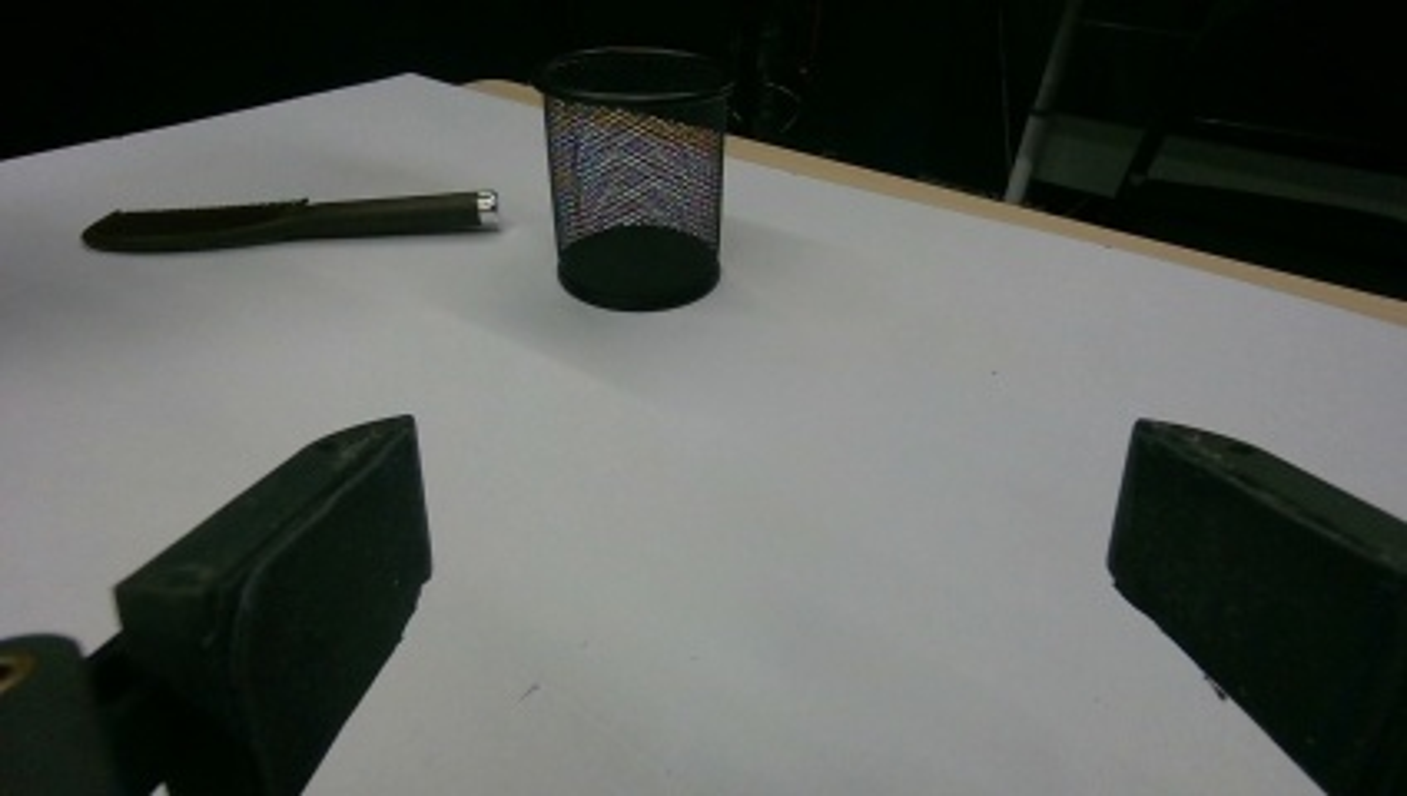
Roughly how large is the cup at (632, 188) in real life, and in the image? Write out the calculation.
True span ≈ 12.5 cm
Endpoints: (632, 48), (632, 310)
Span in the image = 310 - 48 = 262 px
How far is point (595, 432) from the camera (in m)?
0.27
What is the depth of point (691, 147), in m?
0.30
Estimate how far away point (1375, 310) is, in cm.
39.9
